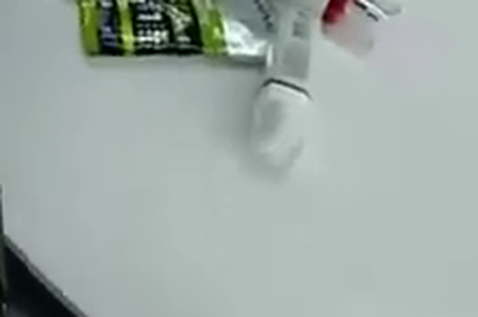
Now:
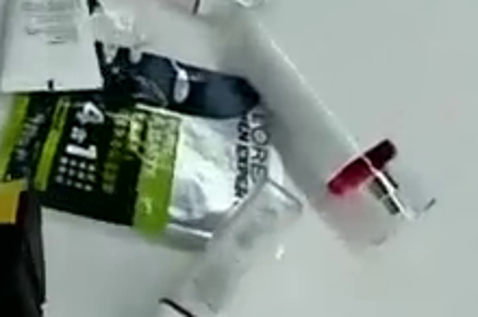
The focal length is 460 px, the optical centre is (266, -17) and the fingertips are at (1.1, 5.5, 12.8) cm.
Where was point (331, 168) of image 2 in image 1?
[322, 1]
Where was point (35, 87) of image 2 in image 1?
out of view
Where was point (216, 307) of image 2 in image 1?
[303, 76]
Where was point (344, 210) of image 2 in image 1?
[338, 31]
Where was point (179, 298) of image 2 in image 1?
[276, 74]
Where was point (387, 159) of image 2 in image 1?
out of view
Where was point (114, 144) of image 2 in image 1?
[171, 8]
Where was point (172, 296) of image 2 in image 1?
[269, 77]
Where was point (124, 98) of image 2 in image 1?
out of view
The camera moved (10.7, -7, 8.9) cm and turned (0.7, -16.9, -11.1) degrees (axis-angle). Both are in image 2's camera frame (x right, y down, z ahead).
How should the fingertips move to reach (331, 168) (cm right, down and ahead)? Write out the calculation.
In image 1: (322, 1)
Lens distortion: too large to triangulate
Depth by eye ≈ 24.3 cm
Right of the camera ≈ 3.7 cm
Down from the camera ≈ 10.5 cm
Offset = (right, down, depth) - fingertips = (3.7, 10.5, 24.3) - (1.1, 5.5, 12.8) = (2.6, 5.0, 11.5) cm
Is that point where the fingertips would close? no
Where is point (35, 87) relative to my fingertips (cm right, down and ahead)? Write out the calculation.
In image 1: out of view, so can't triangulate
Depth by eye ≈ 22.8 cm
Right of the camera ≈ -12.8 cm
Down from the camera ≈ 5.8 cm
Offset = (right, down, depth) - fingertips = (-12.8, 5.8, 22.8) - (1.1, 5.5, 12.8) = (-13.9, 0.3, 10.0) cm
Is that point where the fingertips would close? no
